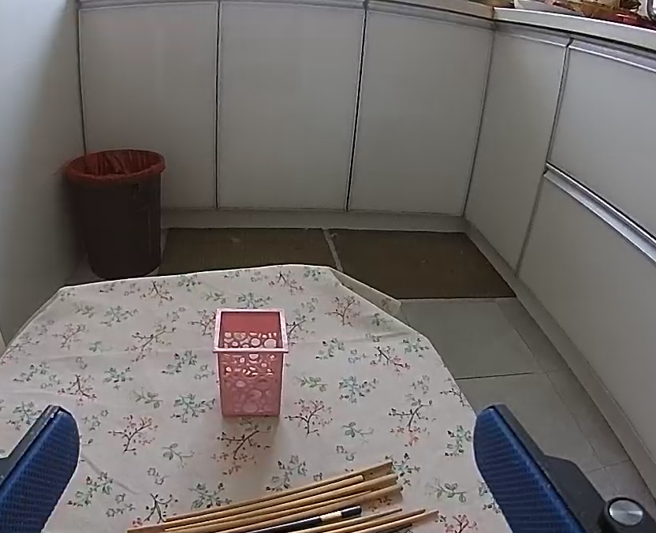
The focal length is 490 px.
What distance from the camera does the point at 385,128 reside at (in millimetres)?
1406

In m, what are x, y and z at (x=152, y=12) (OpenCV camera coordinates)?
(-0.457, -0.694, 1.124)

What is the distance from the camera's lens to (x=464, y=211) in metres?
1.594

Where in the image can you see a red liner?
(117, 165)

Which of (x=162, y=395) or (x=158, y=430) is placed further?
(x=162, y=395)

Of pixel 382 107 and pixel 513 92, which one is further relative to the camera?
pixel 382 107

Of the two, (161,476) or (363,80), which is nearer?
(161,476)

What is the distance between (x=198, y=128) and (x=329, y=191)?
441 mm

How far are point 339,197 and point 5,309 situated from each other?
1016 mm

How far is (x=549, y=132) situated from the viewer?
3.562 feet

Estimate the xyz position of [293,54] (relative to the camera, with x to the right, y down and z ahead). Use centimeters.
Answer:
(-8.5, -58.6, 125.5)

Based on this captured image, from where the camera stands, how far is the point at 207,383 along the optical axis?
57.1 cm

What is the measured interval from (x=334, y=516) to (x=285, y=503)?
0.163ft

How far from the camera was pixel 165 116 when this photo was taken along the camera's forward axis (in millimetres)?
1279

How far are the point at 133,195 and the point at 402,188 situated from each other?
822 mm

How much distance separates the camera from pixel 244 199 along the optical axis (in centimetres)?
146.0

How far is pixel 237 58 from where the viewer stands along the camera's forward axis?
4.049 feet

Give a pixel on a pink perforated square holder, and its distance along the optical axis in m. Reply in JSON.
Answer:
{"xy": [250, 364], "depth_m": 0.494}

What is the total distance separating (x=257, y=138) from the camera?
1.363 meters
